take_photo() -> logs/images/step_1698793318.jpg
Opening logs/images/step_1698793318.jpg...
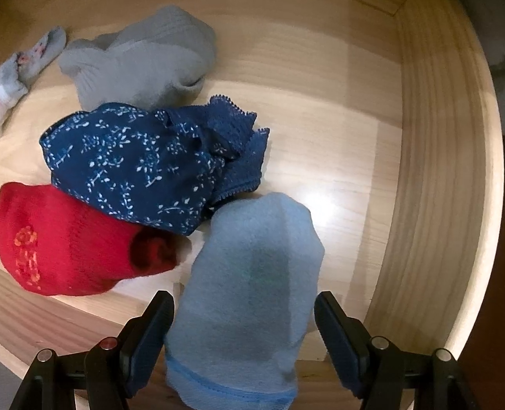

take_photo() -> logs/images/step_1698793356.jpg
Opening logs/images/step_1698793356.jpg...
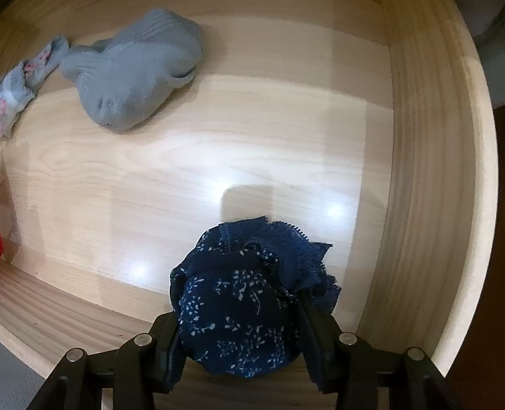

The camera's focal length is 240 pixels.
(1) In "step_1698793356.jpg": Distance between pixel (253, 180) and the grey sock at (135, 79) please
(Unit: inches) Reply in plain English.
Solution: The estimated distance from the grey sock at (135, 79) to pixel (253, 180) is 3.3 inches.
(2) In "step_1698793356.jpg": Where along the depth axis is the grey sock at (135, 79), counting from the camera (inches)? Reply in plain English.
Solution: From the look of it, the grey sock at (135, 79) is 4.1 inches from the camera.
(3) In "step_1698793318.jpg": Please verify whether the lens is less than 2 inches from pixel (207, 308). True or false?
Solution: False
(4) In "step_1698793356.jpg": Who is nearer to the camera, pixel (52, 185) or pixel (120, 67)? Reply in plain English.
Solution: Of pixel (52, 185) and pixel (120, 67), nearest the camera position is pixel (120, 67).
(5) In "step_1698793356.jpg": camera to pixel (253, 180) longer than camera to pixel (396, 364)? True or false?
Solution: True
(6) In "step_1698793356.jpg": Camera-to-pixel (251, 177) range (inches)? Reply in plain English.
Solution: From the look of it, pixel (251, 177) is 4.9 inches from the camera.
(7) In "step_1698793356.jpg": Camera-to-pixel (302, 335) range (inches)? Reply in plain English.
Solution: Seen from the camera, pixel (302, 335) lies at a depth of 3.3 inches.
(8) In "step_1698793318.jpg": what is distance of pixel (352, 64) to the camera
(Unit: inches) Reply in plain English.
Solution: Pixel (352, 64) has a depth from the camera of 5.6 inches.
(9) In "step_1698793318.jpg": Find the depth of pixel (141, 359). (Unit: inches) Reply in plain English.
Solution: Along the camera's viewing axis, pixel (141, 359) is 2.4 inches out.
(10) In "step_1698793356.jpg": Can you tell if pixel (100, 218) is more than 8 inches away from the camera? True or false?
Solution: False
